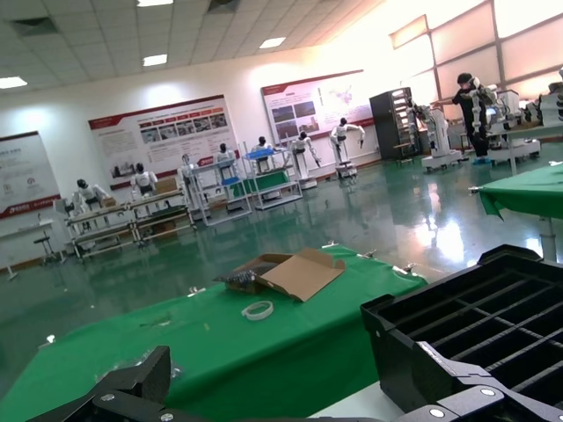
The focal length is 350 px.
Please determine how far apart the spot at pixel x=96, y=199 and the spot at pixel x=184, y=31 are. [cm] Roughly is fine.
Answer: Approximately 342 cm.
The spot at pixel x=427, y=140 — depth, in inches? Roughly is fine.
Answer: It's 299 in away.
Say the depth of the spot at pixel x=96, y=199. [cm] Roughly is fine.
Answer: Looks like 644 cm.
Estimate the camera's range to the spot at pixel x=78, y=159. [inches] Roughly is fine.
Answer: The depth is 273 in.
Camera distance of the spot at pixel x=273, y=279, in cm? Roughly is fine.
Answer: Somewhere near 111 cm.
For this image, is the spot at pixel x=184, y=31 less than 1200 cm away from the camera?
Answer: Yes
